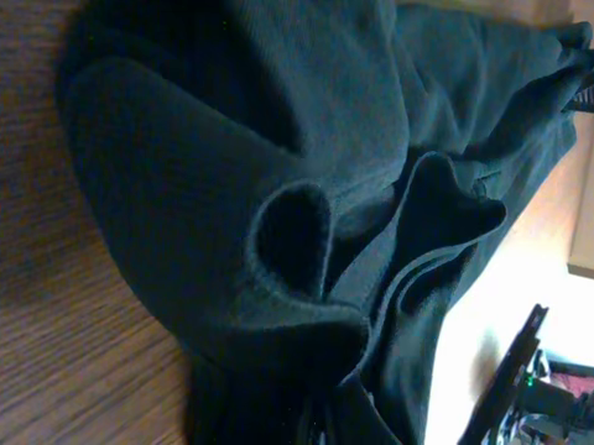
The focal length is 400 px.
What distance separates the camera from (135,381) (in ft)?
0.40

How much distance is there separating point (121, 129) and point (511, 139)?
0.28m

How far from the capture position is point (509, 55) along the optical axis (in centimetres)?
26.8

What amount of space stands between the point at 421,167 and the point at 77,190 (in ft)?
0.52

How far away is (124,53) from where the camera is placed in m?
0.10

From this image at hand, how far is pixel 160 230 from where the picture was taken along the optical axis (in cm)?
8.8

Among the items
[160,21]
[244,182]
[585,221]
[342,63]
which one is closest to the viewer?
[244,182]

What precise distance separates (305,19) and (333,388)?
0.359ft

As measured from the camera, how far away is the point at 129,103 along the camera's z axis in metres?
0.09

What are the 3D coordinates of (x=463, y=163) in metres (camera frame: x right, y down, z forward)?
(0.102, -0.036, 0.239)

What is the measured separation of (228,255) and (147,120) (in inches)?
1.34

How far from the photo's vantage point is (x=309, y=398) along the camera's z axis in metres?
0.07

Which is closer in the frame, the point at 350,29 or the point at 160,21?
the point at 160,21

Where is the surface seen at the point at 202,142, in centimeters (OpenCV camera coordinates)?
(-2.0, -1.7, 8.7)

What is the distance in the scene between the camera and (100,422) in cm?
11.7

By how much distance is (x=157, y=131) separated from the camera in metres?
0.09

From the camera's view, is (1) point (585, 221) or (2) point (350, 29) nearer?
(2) point (350, 29)
